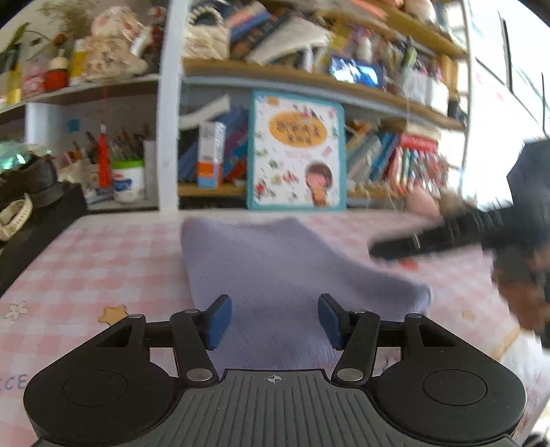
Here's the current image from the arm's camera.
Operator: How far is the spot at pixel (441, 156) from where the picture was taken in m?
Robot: About 0.738 m
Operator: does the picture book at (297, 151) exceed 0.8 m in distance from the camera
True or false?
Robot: False
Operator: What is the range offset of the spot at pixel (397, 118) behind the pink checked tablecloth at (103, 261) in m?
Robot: About 0.422 m
